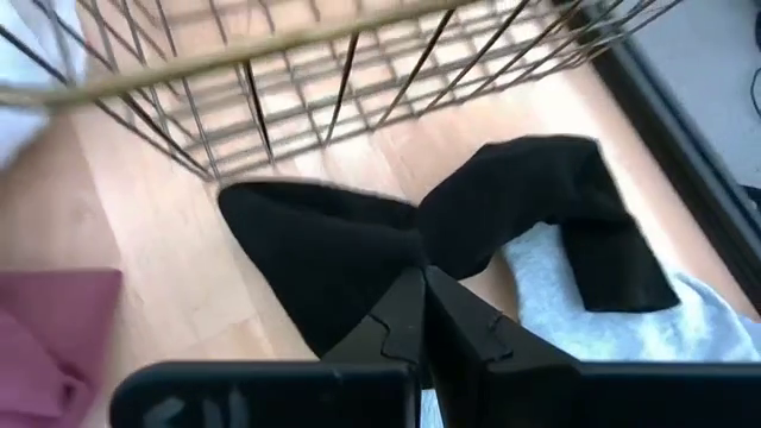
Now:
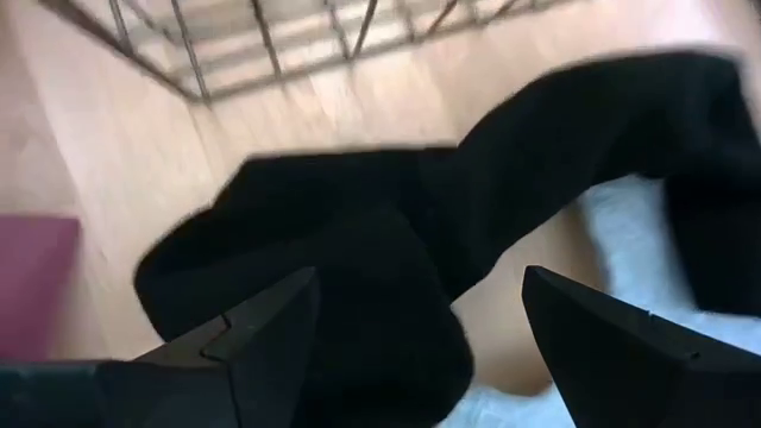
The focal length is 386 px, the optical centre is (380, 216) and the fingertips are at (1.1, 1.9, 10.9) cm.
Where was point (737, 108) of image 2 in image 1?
[599, 169]
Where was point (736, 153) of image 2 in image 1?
[601, 199]
